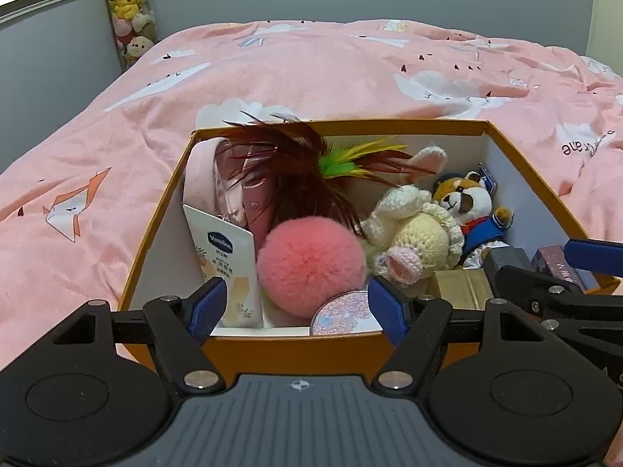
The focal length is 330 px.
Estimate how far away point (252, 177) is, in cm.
25.8
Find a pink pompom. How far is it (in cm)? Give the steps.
Location: (311, 263)
Opposite edges: (285, 222), (331, 299)
Size in pixels = √((331 − 285)² + (299 − 222)²) = 90 px
Real size ≈ 6.8 cm
Distance = focal length × real size ÷ size in pixels = 330 × 6.8 ÷ 90 = 24.9 cm
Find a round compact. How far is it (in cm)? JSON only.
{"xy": [342, 319], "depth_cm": 22.1}
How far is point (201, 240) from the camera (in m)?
0.226
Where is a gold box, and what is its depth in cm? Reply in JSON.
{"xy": [459, 288], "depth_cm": 21.8}
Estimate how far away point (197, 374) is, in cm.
6.1
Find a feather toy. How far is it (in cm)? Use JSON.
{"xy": [298, 170], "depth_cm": 28.5}
